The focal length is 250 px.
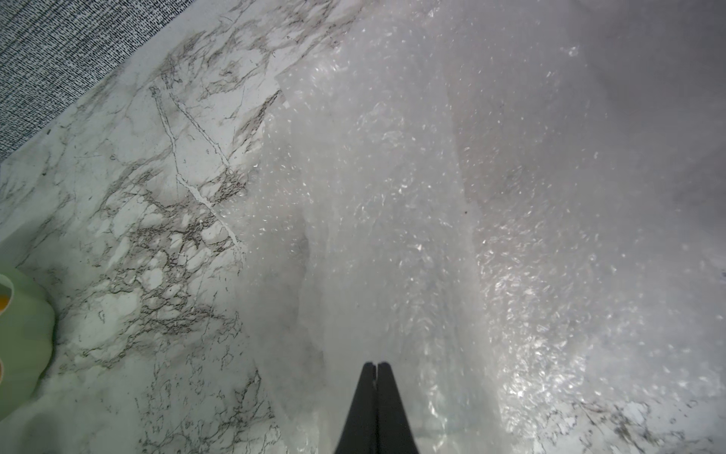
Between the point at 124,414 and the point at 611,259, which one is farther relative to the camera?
the point at 124,414

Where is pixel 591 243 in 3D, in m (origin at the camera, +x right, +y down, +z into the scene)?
(0.144, 0.007, 0.166)

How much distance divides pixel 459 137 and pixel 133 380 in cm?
36.9

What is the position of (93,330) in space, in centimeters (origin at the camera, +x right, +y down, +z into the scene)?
(-30.0, 10.0, 27.4)

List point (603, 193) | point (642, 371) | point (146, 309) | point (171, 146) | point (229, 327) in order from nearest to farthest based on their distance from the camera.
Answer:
point (642, 371), point (603, 193), point (229, 327), point (146, 309), point (171, 146)

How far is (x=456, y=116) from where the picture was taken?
20.6 cm

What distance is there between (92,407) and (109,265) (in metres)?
0.13

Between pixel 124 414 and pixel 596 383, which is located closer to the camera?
pixel 596 383

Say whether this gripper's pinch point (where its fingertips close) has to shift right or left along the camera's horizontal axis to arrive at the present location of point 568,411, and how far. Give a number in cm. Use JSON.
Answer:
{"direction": "right", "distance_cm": 12.0}

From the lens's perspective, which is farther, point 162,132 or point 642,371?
point 162,132

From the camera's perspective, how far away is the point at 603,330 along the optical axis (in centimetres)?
15.7

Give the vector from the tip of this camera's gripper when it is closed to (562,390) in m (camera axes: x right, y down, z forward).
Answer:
(0.118, 0.042, 0.062)

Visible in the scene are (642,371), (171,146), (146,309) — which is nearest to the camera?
(642,371)

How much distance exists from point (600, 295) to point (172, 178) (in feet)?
1.31

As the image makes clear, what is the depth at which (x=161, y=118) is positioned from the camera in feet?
1.01

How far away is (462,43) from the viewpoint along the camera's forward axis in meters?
0.22

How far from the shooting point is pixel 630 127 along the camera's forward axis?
0.17 metres

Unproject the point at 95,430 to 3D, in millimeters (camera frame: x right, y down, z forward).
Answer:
(-270, 182, 248)

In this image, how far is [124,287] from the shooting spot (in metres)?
0.27

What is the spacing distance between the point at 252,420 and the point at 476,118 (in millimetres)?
291

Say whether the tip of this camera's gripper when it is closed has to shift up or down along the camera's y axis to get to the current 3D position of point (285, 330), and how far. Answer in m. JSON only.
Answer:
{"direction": "down", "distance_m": 0.028}

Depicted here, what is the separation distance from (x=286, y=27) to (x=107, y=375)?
0.39 m

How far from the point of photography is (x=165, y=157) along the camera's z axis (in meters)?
0.29

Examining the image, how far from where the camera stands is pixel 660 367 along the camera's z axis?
147 millimetres

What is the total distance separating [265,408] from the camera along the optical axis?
0.677 ft

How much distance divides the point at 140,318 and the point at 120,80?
308mm

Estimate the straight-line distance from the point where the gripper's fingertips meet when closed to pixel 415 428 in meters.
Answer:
0.10
